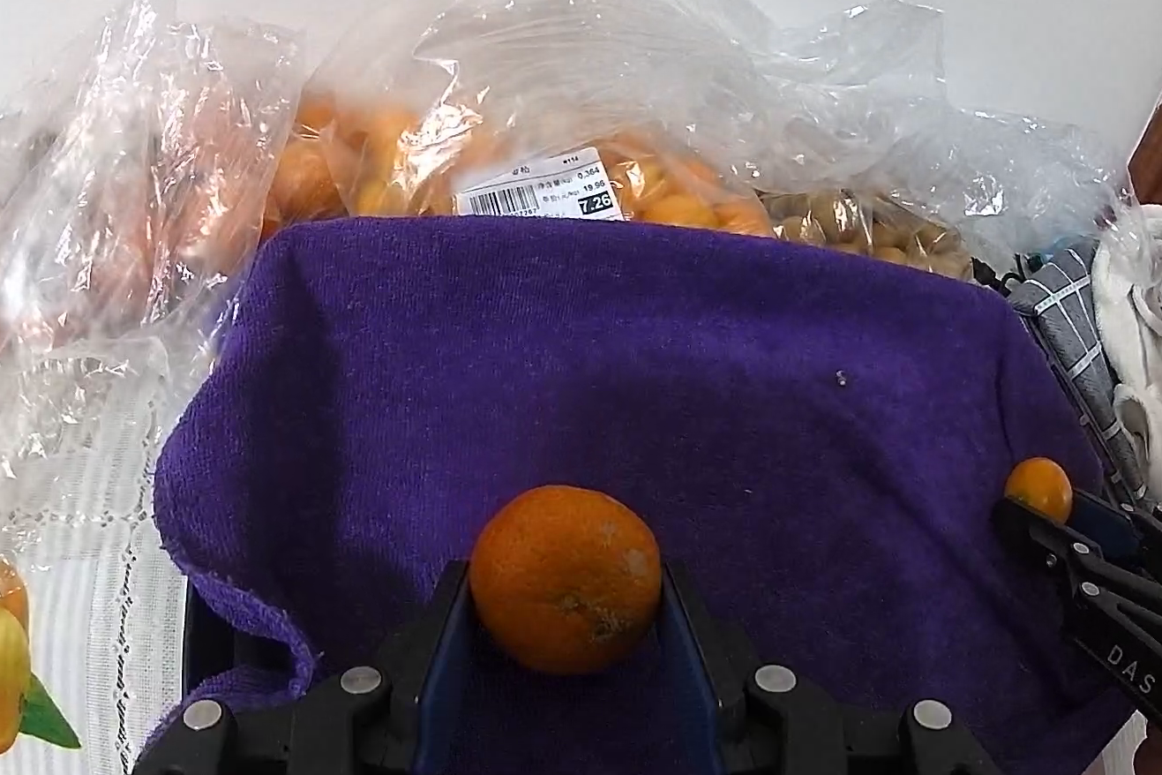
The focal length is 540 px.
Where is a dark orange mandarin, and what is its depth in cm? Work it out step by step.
Pixel: (561, 560)
Edge pixels: (498, 647), (633, 512)
Apparent size = sqrt((633 - 498)^2 + (647 - 512)^2) = 191 px
Actual size ≈ 3.9 cm
Depth = focal length * actual size / apparent size = 540 * 3.9 / 191 = 11.0 cm
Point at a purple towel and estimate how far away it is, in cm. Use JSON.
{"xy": [619, 372], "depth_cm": 17.1}
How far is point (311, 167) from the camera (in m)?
0.16
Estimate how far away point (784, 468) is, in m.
0.16
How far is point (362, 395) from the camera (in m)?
0.15
